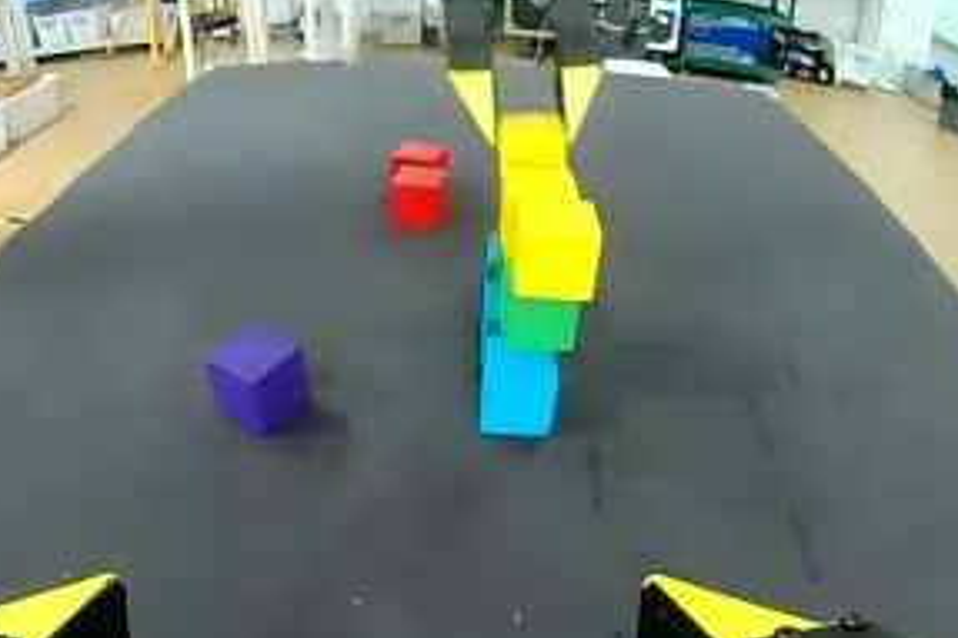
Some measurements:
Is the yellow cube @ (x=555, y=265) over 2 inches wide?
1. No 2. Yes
1.
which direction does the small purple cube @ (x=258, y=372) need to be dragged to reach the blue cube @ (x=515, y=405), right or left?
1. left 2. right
2.
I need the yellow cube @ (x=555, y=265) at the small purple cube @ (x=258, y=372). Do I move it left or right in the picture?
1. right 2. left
2.
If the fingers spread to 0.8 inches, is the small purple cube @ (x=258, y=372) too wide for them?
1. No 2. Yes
2.
